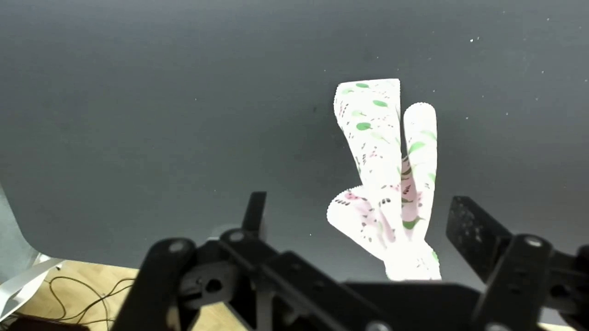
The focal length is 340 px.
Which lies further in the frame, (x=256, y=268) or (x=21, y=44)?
(x=21, y=44)

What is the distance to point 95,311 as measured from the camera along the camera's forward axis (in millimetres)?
1901

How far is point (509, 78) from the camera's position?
39.9cm

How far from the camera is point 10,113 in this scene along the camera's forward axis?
1.712 ft

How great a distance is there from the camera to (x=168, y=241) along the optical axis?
0.107 metres

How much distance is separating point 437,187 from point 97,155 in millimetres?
518

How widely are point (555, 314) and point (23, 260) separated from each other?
1.430 m

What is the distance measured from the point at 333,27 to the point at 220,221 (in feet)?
1.126

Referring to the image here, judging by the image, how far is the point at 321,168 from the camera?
48.6 cm

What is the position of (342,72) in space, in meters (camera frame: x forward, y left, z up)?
(0.423, -0.057, 0.119)

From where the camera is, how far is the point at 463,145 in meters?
0.443

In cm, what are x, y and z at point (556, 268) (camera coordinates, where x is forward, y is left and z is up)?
(11.2, -8.6, -3.4)

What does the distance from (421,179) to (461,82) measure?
7.55 inches

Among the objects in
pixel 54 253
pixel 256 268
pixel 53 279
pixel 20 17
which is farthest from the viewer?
pixel 53 279

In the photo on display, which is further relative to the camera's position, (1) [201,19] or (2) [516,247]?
(1) [201,19]

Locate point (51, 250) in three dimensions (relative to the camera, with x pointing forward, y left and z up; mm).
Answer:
(645, 468, -160)

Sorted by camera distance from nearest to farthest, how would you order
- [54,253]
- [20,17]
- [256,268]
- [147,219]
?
[256,268] < [20,17] < [147,219] < [54,253]

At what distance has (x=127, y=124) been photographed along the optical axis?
500 millimetres

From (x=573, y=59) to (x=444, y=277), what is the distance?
1.140 ft

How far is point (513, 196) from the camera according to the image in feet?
1.523

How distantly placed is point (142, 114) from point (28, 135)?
0.688 feet

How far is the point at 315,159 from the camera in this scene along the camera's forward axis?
0.481 meters
